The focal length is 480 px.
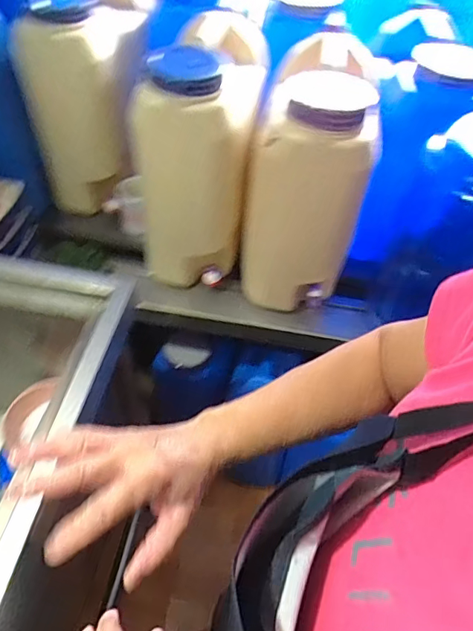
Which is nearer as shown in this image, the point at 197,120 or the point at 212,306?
the point at 197,120

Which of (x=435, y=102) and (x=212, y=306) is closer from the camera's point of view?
(x=435, y=102)

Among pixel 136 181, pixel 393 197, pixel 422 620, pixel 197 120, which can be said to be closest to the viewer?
pixel 422 620

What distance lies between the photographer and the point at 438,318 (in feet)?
1.195

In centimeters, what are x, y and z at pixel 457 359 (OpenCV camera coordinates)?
(14.1, 2.8, 30.6)

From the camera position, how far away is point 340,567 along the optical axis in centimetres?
28.5

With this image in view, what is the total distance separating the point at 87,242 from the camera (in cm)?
109.1

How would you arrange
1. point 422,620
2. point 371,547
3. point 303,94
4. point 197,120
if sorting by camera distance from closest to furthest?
point 422,620 → point 371,547 → point 197,120 → point 303,94

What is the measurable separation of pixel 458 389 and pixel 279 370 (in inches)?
36.36

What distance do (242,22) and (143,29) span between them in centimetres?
30.7

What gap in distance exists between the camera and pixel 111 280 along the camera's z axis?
65.3cm

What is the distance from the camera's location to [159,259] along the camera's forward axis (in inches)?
38.92

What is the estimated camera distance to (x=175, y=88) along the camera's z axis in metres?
0.669

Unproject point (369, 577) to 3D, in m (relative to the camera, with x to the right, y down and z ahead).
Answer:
(0.074, 0.145, 0.265)

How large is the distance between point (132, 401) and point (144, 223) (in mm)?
563

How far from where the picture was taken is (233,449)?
1.345ft

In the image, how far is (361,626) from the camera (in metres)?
0.249

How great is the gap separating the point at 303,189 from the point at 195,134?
0.190m

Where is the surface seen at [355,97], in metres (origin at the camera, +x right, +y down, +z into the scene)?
(0.183, -0.337, 0.737)

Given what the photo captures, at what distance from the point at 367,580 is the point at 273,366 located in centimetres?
93.7

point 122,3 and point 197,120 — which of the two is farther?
point 122,3

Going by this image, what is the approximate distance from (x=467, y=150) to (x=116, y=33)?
27.43 inches

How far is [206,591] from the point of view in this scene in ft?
4.561
